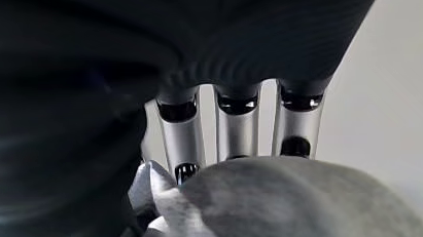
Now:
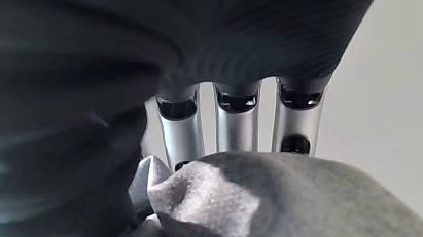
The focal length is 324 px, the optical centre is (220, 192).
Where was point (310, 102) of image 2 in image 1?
on the gripper
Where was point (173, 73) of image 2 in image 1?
on the gripper
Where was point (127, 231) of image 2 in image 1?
on the gripper
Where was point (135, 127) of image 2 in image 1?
on the gripper
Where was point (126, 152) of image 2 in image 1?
on the gripper
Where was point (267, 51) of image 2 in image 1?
on the gripper
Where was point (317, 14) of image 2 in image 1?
on the gripper
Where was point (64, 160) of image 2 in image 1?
on the gripper
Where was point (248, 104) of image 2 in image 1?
on the gripper
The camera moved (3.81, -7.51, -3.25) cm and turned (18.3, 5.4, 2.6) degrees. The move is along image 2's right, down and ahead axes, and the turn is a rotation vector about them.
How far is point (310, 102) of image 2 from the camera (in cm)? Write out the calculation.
Same point in image 1: it moves with the camera, so can't triangulate
Depth ≈ 12.3 cm
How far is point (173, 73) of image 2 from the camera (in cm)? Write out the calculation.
Same point in image 1: it moves with the camera, so can't triangulate
Depth ≈ 8.1 cm
